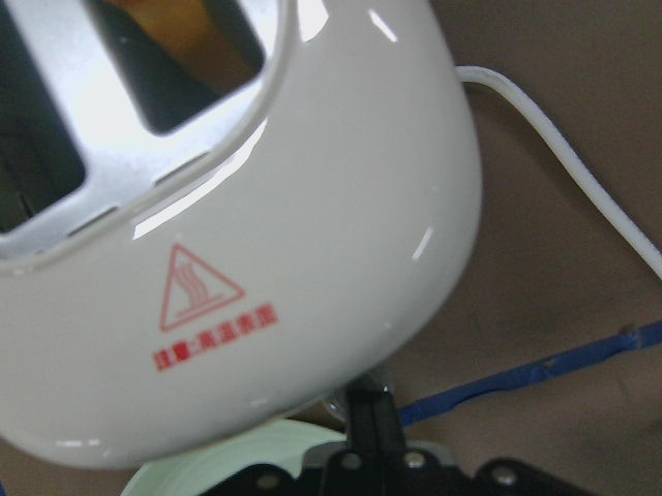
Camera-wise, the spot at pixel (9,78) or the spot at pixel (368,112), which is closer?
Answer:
The spot at pixel (368,112).
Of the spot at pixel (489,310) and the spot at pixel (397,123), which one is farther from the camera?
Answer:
The spot at pixel (489,310).
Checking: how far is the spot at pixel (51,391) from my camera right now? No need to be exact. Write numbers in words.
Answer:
Ninety-five millimetres.
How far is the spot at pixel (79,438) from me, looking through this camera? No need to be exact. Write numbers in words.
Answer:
Ninety-six millimetres.
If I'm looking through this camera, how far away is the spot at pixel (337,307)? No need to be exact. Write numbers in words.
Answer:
Eighty-four millimetres.
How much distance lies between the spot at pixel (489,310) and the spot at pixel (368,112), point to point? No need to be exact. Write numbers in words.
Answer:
One hundred seventy-one millimetres.
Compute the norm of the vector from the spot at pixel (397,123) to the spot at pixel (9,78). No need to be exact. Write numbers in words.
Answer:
Ninety-five millimetres.
